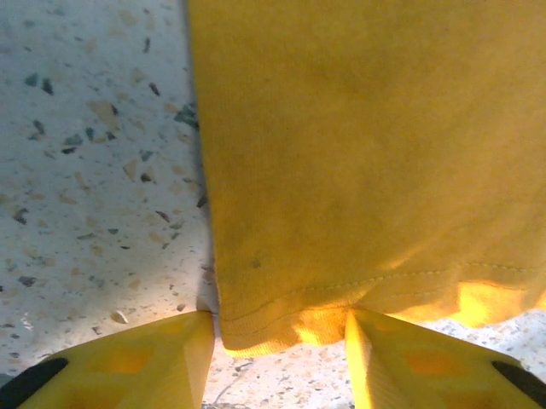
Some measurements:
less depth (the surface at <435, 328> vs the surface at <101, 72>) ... The surface at <101, 72>
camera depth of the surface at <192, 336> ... 73 mm
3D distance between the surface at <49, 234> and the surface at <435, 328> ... 114 mm
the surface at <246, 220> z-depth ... 73 mm
